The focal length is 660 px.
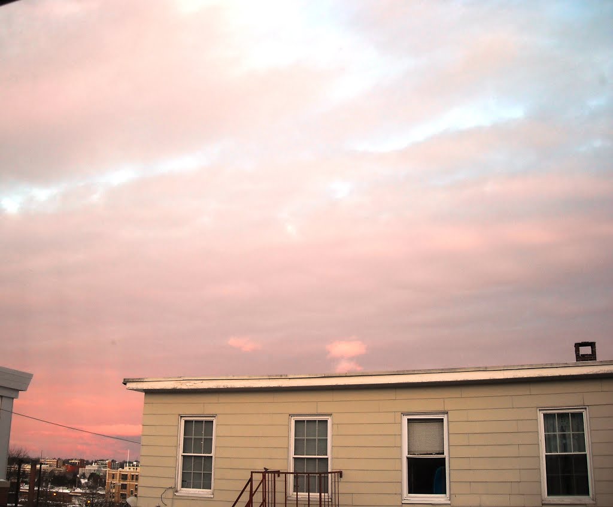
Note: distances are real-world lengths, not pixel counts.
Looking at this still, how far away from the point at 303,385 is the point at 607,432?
18.2ft

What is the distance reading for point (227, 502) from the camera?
1328 cm

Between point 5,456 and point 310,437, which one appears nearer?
point 310,437

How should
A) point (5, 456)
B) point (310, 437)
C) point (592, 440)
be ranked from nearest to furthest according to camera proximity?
point (592, 440), point (310, 437), point (5, 456)

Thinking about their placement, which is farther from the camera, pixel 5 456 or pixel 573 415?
pixel 5 456

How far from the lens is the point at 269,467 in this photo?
13258mm

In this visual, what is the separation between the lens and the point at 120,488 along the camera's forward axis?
7600 cm

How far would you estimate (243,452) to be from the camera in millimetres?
13555

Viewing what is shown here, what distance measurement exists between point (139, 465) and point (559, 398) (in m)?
8.64

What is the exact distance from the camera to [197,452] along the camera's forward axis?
45.7 feet

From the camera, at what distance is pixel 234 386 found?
1370cm

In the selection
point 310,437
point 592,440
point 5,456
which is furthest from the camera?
point 5,456

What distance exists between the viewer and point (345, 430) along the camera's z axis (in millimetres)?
12953

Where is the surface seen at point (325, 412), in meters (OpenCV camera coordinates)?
(0.37, 3.15, 13.17)

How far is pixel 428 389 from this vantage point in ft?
41.2

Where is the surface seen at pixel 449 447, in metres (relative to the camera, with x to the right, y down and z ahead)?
(2.62, 3.55, 12.14)

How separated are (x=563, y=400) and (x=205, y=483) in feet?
23.7

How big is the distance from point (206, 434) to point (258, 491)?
172cm

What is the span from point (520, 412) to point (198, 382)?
6.47 metres

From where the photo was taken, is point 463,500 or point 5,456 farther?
point 5,456

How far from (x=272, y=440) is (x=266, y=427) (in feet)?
0.93

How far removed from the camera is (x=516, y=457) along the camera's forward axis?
11688 millimetres

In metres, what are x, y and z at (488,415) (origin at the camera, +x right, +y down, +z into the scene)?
(3.29, 2.93, 12.04)
